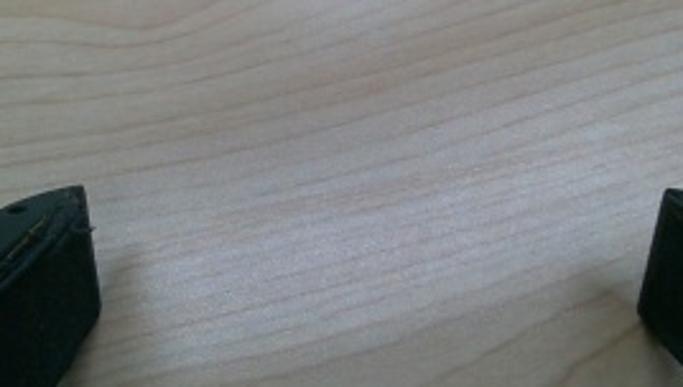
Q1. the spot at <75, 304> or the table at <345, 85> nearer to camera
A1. the spot at <75, 304>

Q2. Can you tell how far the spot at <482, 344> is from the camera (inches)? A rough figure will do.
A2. ~4 in

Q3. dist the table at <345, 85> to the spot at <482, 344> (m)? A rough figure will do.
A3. ~0.06 m

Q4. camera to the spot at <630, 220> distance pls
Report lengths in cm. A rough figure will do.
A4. ~10 cm

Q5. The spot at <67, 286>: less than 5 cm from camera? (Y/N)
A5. N

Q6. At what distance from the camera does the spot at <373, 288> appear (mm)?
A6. ~97 mm

